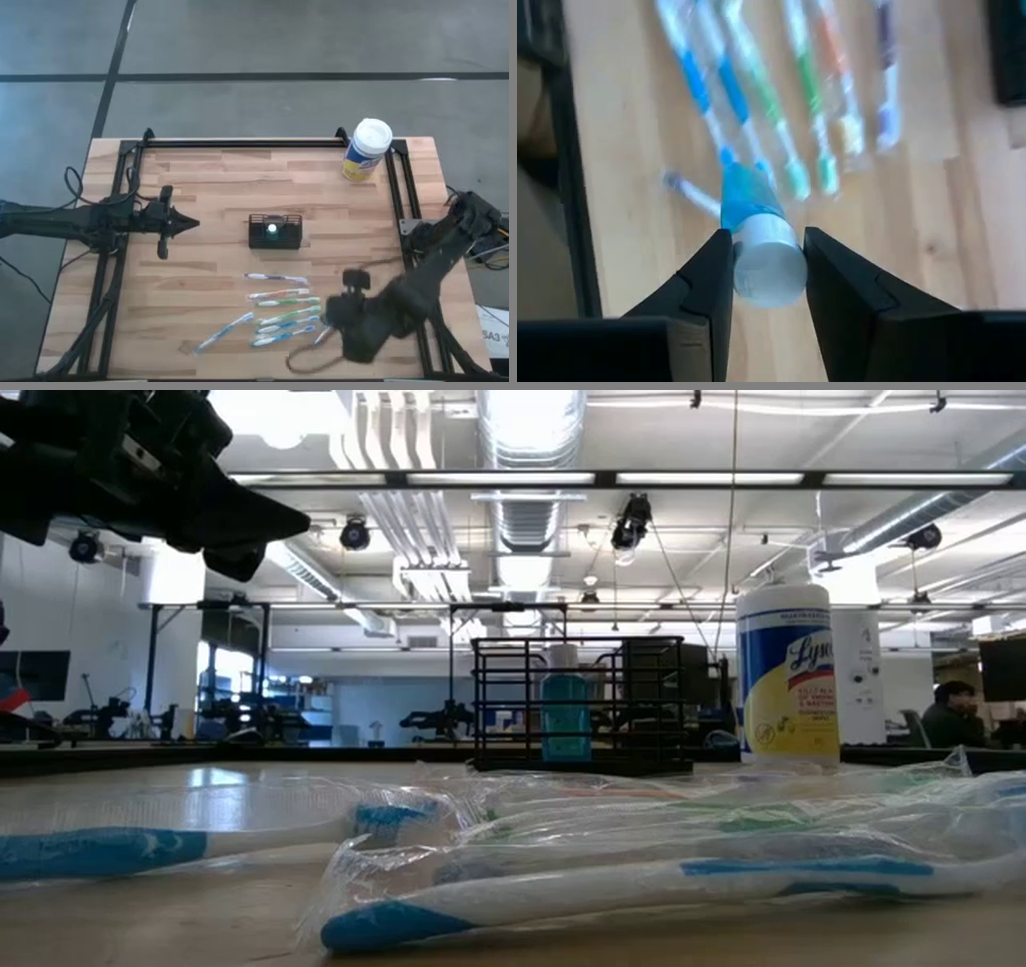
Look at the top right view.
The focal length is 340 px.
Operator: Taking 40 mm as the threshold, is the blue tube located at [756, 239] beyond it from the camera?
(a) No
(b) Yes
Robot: b
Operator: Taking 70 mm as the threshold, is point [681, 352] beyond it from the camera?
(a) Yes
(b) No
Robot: b
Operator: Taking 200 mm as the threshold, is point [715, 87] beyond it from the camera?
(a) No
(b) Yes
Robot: b
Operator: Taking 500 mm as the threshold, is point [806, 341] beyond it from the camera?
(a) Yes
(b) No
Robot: b
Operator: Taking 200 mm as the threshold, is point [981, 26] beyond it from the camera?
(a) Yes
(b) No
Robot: a
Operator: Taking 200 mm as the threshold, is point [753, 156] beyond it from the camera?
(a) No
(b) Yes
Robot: b
